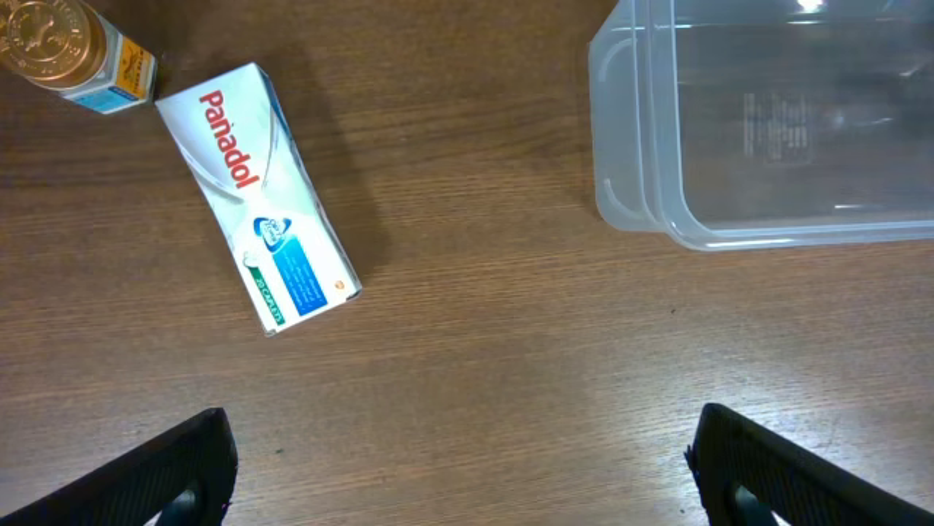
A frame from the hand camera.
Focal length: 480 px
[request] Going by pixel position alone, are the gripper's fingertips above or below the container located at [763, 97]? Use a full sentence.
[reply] In the picture, the gripper's fingertips are below the container located at [763, 97].
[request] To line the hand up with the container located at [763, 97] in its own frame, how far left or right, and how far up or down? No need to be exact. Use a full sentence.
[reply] To line the gripper up with the container located at [763, 97] in its own frame, it should move 173 millimetres to the right and 39 millimetres up.
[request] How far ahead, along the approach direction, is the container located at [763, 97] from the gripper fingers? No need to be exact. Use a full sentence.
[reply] Depth-wise, along the approach, the container located at [763, 97] lies in front of the fingers by 221 millimetres.
